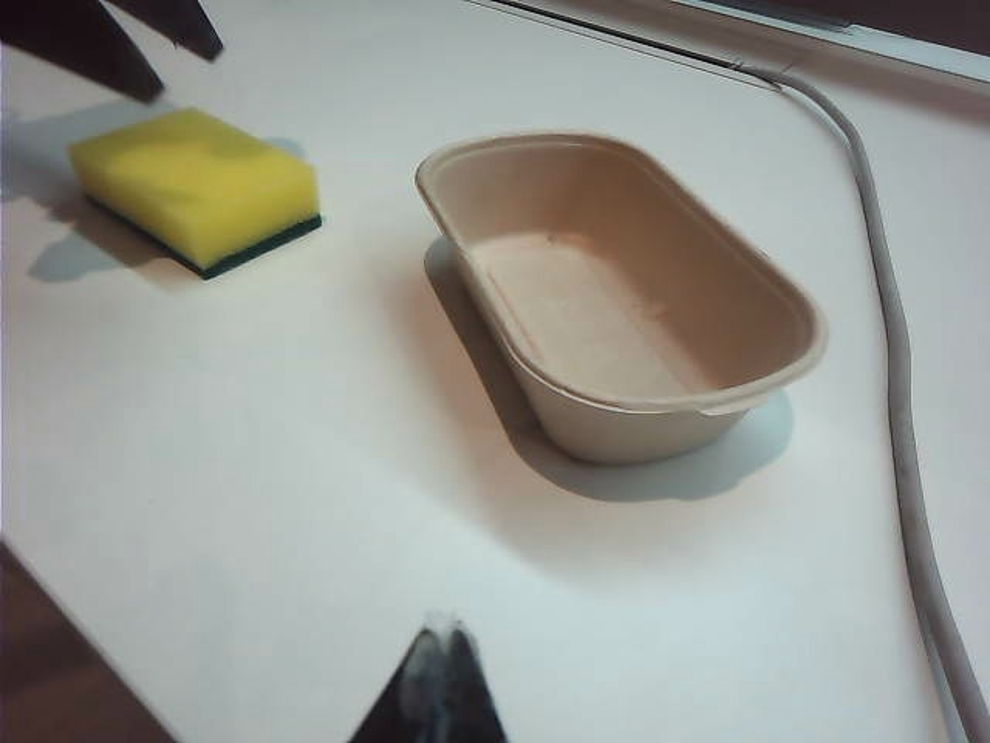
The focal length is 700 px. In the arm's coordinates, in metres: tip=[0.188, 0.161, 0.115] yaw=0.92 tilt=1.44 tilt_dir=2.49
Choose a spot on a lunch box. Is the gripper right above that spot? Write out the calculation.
Lunch box: pixel (619, 426)
Where the gripper would land: below the picture
Offset right in the picture ≈ 0.044 m
Offset up in the picture ≈ 0.110 m
Picture right, in the arm's axes = (cos(yaw), sin(yaw)) = (cos(0.92), sin(0.92)) = (0.606, 0.796)
Picture up, in the arm's axes = (-sin(yaw), cos(yaw)) = (-0.796, 0.606)
Move = offset right × picture right + offset up × picture up = 0.044 × (0.606, 0.796) + 0.110 × (-0.796, 0.606) = (-0.061, 0.102) m
Goal = tip + move = (0.188, 0.161) + (-0.061, 0.102) = (0.127, 0.263) m
Length of the move = √((-0.061)² + 0.102²) = 0.119 m
Lined up (within 0.02 m)? 0.119 ≥ 0.02, so no
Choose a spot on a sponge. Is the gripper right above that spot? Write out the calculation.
Sponge: pixel (194, 177)
Where the gripper would land: below the picture
Offset right in the picture ≈ -0.138 m
Offset up in the picture ≈ 0.256 m
Picture right, in the arm's axes = (cos(yaw), sin(yaw)) = (cos(0.92), sin(0.92)) = (0.606, 0.796)
Picture up, in the arm's axes = (-sin(yaw), cos(yaw)) = (-0.796, 0.606)
Move = offset right × picture right + offset up × picture up = -0.138 × (0.606, 0.796) + 0.256 × (-0.796, 0.606) = (-0.287, 0.045) m
Goal = tip + move = (0.188, 0.161) + (-0.287, 0.045) = (-0.099, 0.206) m
Length of the move = √((-0.287)² + 0.045²) = 0.291 m
Lined up (within 0.02 m)? 0.291 ≥ 0.02, so no
